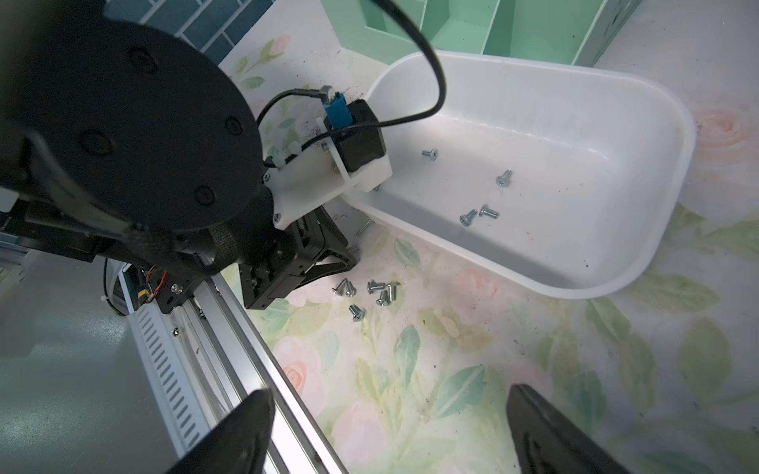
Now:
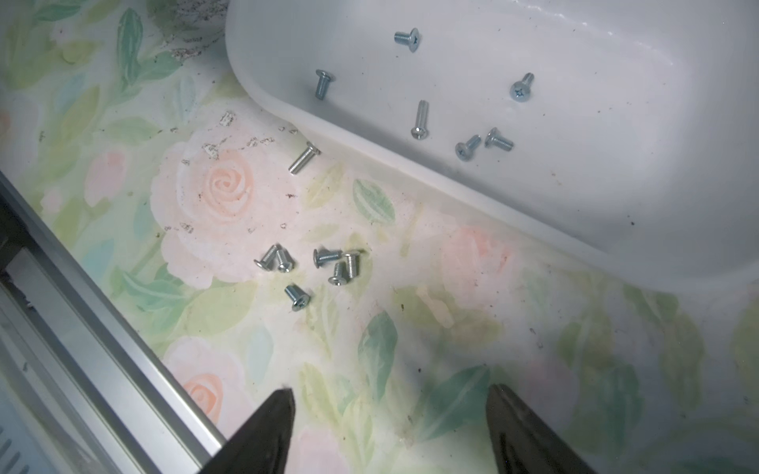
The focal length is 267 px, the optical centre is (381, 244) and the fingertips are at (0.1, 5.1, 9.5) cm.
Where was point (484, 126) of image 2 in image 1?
[478, 203]
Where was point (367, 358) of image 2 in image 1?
[399, 356]
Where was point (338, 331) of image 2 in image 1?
[381, 337]
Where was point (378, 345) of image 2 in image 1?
[406, 347]
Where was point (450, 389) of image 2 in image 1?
[456, 381]
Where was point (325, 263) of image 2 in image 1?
[375, 291]
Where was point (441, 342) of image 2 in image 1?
[450, 347]
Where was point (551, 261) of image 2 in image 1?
[529, 292]
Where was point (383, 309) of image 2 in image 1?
[411, 323]
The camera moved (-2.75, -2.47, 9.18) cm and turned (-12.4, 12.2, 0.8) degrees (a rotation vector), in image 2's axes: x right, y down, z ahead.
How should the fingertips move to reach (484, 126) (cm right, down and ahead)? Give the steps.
In image 1: (478, 203)
Lens distortion: small
Corrected for the turn = (478, 203) rotated by (12.4, -12.2, -0.8) degrees = (420, 144)
Parallax in x = 420 − 484 = -64 px
Pixels from centre = 420 − 381 = 39 px
Depth = (focal length × move right − pixels from centre × move ahead) / parallax = (267 × (-2.75) − 39 × 9.18) / (-64) = (-734.25 − 358.02) / (-64) = -1092.27 / (-64) = 17.1 cm
Right of the camera ≈ 6.5 cm
Down from the camera ≈ -7.0 cm
From the fingertips = (right, down, depth) − fingertips = (6.5, -7.0, 17.1) − (0.1, 5.1, 9.5) = (6.4, -12.1, 7.6) cm
Is that point where the fingertips would close? no
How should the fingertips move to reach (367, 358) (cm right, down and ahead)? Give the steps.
In image 1: (399, 356)
Lens distortion: small
Corrected for the turn = (399, 356) rotated by (12.4, -12.2, -0.8) degrees = (343, 293)
Parallax in y = 293 − 358 = -65 px
Pixels from centre = 293 − 244 = 49 px
Depth = (focal length × move down − pixels from centre × move ahead) / parallax = (267 × (-2.47) − 49 × 9.18) / (-65) = (-659.49 − 449.82) / (-65) = -1109.31 / (-65) = 17.1 cm
Right of the camera ≈ -0.9 cm
Down from the camera ≈ 6.8 cm
From the fingertips = (right, down, depth) − fingertips = (-0.9, 6.8, 17.1) − (0.1, 5.1, 9.5) = (-1.0, 1.7, 7.6) cm
Is that point where the fingertips would close? no
